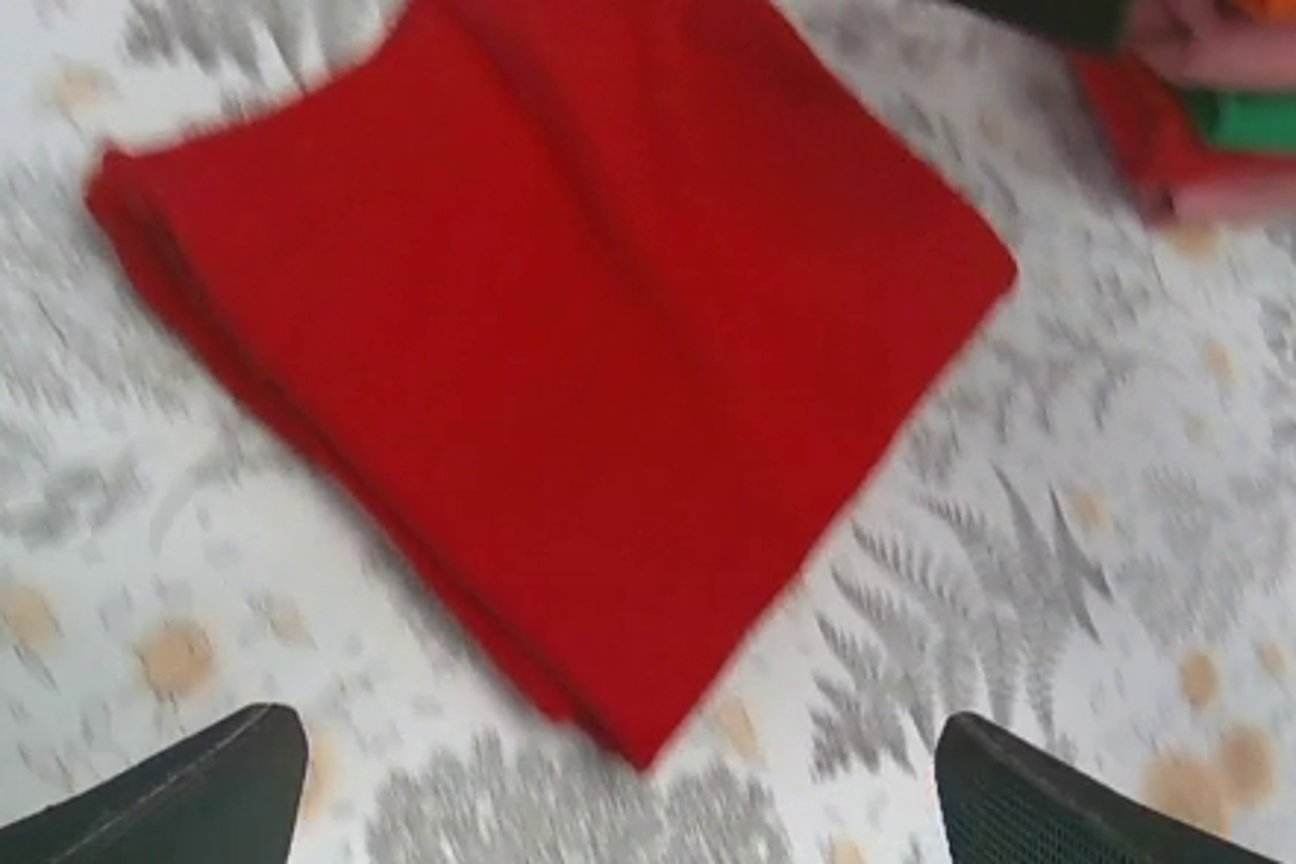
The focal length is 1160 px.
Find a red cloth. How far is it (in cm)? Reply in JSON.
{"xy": [580, 274], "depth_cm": 35.9}
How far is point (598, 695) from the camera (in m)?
0.322
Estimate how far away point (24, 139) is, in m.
0.314
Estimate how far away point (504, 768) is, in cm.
33.0
